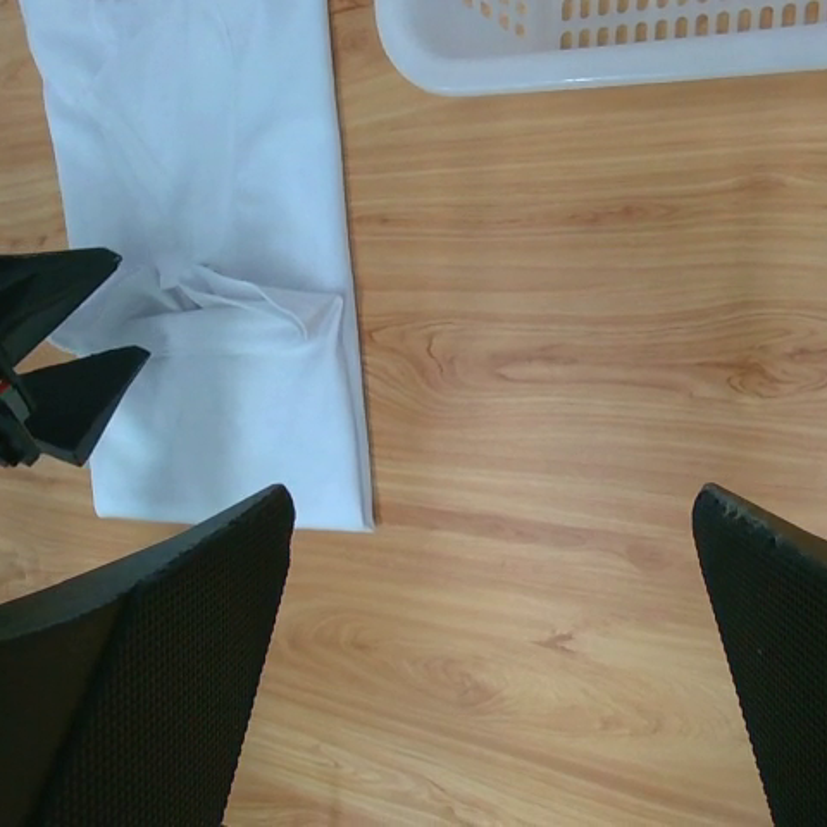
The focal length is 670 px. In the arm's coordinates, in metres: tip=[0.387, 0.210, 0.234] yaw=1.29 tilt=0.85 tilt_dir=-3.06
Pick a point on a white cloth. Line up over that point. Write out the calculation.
White cloth: at (193, 116)
Going straight down, the gripper lands at: (654, 415)
Gap right in the image ≈ -0.294 m
Gap up in the image ≈ 0.186 m
Image right, in the arm's axes = (cos(yaw), sin(yaw)) = (cos(1.29), sin(1.29)) = (0.277, 0.961)
Image up, in the arm's axes = (-sin(yaw), cos(yaw)) = (-0.961, 0.277)
Move = gap right × image right + gap up × image up = -0.294 × (0.277, 0.961) + 0.186 × (-0.961, 0.277) = (-0.260, -0.231) m
New position = tip + move = (0.387, 0.210) + (-0.260, -0.231) = (0.127, -0.021) m
Distance to move = √((-0.260)² + (-0.231)²) = 0.348 m
Lined up before the move (within 0.02 m)? 0.348 ≥ 0.02, so no
